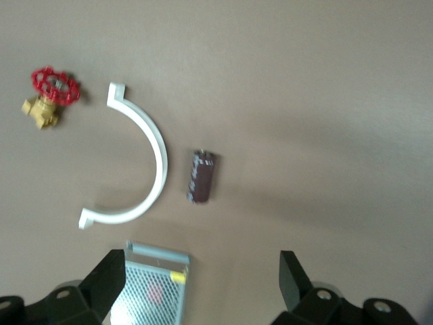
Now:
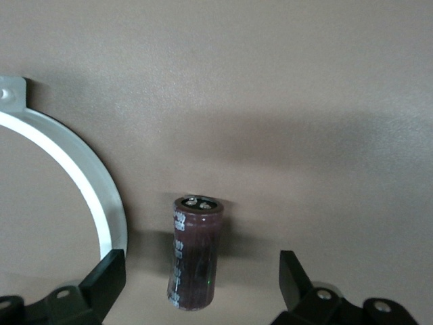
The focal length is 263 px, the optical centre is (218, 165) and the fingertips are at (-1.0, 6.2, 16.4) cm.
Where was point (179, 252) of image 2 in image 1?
[195, 175]
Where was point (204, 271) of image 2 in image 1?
[206, 185]
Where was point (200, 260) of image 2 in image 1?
[204, 179]
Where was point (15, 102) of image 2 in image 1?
[121, 96]
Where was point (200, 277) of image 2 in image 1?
[204, 188]
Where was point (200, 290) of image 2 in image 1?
[203, 193]
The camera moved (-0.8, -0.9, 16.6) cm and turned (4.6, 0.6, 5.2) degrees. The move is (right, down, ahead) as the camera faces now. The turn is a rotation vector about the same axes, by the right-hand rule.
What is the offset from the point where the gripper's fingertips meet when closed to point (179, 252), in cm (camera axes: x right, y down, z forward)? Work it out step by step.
Match in image 1: (195, 175)
Lens distortion: small
Corrected for the turn = (195, 175) rotated by (-4.6, -0.6, -5.2) degrees = (194, 198)
Disparity in y = 198 - 252 = -54 px
Pixels from centre = 198 - 165 = 33 px
Depth = (focal length * move down - pixels from centre * move ahead) / disparity = (263 * (-0.9) - 33 * 16.6) / (-54) = (-236.7 - 547.8) / (-54) = -784.5 / (-54) = 14.5 cm
Right of the camera = (x - centre x) * depth / focal length = (179 - 218) * 14.5 / 263 = -2.2 cm
Down from the camera = (y - centre y) * depth / focal length = (252 - 165) * 14.5 / 263 = 4.8 cm
Offset = (right, down, depth) - fingertips = (-2.2, 4.8, 14.5) - (-1.0, 6.2, 16.4) = (-1.2, -1.4, -1.9) cm
Between the fingers? maybe
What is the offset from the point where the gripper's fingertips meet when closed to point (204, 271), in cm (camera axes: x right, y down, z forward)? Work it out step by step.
Match in image 1: (206, 185)
Lens distortion: small
Corrected for the turn = (206, 185) rotated by (-4.6, -0.6, -5.2) degrees = (206, 208)
Disparity in y = 208 - 271 = -63 px
Pixels from centre = 208 - 165 = 43 px
Depth = (focal length * move down - pixels from centre * move ahead) / disparity = (263 * (-0.9) - 43 * 16.6) / (-63) = (-236.7 - 713.8) / (-63) = -950.5 / (-63) = 15.1 cm
Right of the camera = (x - centre x) * depth / focal length = (204 - 218) * 15.1 / 263 = -0.8 cm
Down from the camera = (y - centre y) * depth / focal length = (271 - 165) * 15.1 / 263 = 6.1 cm
Offset = (right, down, depth) - fingertips = (-0.8, 6.1, 15.1) - (-1.0, 6.2, 16.4) = (0.2, -0.1, -1.3) cm
Between the fingers? yes
